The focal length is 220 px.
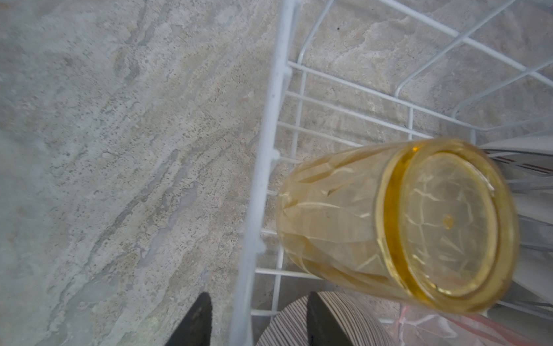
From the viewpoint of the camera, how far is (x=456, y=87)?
283 mm

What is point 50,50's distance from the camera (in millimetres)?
145

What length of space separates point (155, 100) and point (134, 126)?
0.024 m

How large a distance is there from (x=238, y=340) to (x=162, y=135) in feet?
0.455

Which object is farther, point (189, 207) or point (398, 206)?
point (189, 207)

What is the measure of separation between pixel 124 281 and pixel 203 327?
103 millimetres

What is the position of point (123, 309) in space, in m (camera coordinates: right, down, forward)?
(-0.103, 0.086, 0.139)

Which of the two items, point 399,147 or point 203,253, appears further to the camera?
point 203,253

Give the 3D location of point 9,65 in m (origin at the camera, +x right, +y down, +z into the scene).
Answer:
(-0.179, -0.068, 0.135)

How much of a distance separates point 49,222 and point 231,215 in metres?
0.119

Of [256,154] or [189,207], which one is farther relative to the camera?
[256,154]

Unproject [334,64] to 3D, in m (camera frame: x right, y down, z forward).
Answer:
(0.056, -0.100, 0.226)

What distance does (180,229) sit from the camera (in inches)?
6.23

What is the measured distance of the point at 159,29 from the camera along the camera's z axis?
6.78 inches

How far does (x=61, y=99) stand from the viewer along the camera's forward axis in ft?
0.469

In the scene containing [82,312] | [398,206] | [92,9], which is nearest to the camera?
[398,206]

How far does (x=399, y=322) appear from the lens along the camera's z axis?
0.212m

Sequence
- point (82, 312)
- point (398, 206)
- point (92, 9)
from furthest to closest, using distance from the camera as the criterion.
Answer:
1. point (92, 9)
2. point (82, 312)
3. point (398, 206)

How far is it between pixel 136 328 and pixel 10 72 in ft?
0.596

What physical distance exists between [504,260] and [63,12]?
0.945ft

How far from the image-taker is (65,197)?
0.136m

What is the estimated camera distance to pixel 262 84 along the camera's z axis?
0.197 m

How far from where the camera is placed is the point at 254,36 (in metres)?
0.200
